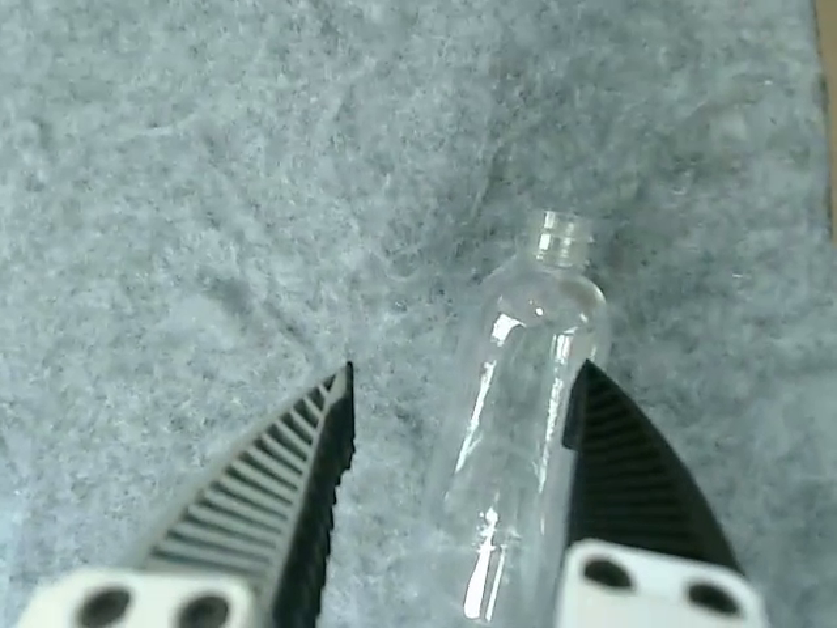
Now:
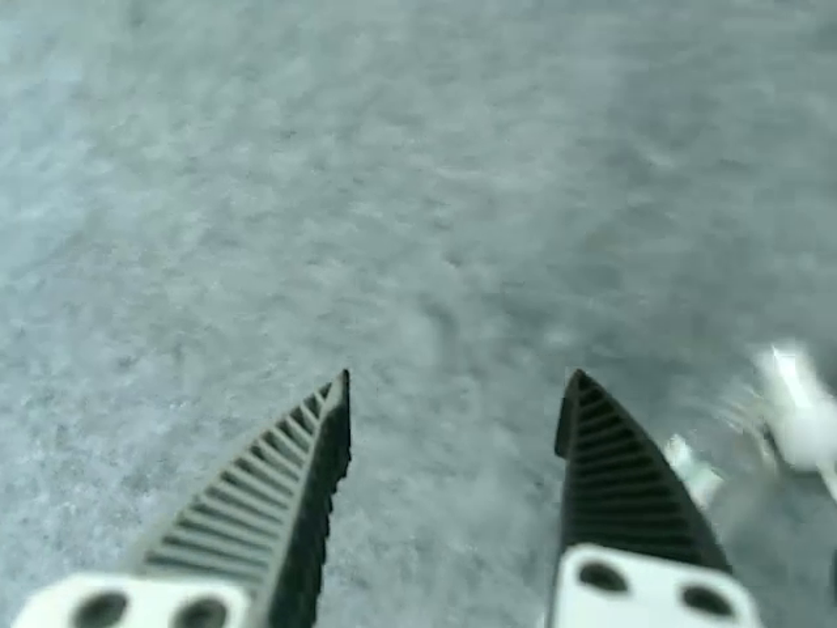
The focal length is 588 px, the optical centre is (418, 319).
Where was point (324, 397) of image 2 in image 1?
on the gripper
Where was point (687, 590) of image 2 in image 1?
on the gripper
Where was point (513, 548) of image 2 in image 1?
[407, 509]
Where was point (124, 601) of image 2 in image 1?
on the gripper
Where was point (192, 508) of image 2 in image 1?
on the gripper
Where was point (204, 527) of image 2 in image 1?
on the gripper
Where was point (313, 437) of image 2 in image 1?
on the gripper
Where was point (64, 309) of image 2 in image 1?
out of view
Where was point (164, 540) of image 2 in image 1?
on the gripper
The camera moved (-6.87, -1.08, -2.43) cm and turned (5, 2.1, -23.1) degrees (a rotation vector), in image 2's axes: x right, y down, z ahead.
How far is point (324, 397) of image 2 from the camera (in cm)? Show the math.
Match in image 1: it moves with the camera, so can't triangulate
Depth ~ 12.0 cm
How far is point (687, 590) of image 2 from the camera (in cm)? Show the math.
Match in image 1: it moves with the camera, so can't triangulate
Depth ~ 7.4 cm
